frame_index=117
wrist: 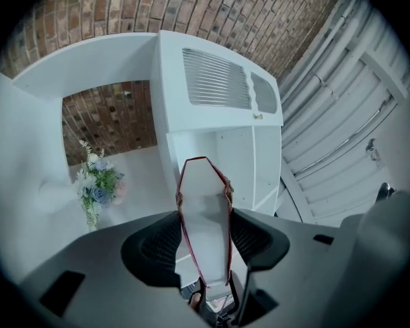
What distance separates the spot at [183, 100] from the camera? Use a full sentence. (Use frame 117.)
The camera sees the spot at [183, 100] at a depth of 21.0 cm.

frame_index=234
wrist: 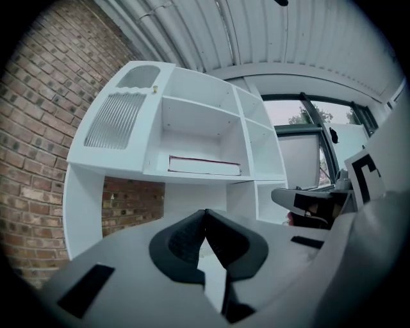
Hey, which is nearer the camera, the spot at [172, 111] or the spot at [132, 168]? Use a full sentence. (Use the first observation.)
Depth-wise, of the spot at [172, 111] and the spot at [132, 168], the nearer is the spot at [172, 111].

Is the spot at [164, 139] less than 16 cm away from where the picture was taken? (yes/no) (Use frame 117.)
No.

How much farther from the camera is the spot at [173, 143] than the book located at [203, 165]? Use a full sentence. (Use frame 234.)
Depth-wise, the spot at [173, 143] exceeds the book located at [203, 165] by 25.9 cm.

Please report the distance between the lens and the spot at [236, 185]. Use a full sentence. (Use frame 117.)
The spot at [236, 185] appears at a camera distance of 53.9 cm.

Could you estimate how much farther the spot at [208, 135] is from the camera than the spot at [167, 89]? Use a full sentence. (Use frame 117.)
The camera's distance to the spot at [208, 135] is greater than its distance to the spot at [167, 89] by 39.1 cm.

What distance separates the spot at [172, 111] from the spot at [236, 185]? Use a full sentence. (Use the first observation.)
The spot at [172, 111] and the spot at [236, 185] sit about 47.8 cm from each other.

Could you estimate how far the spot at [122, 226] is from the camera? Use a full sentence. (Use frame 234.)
The spot at [122, 226] lies at roughly 50.6 cm from the camera.

